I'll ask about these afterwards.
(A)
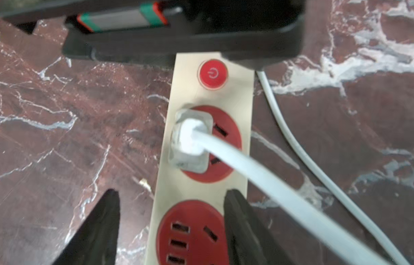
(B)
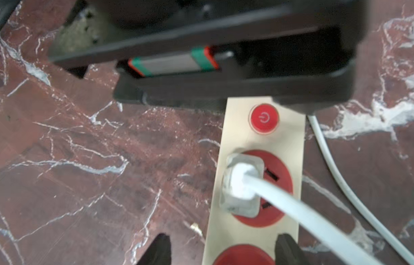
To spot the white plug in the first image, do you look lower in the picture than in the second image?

no

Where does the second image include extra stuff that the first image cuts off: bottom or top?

top

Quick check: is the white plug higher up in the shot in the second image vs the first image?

no

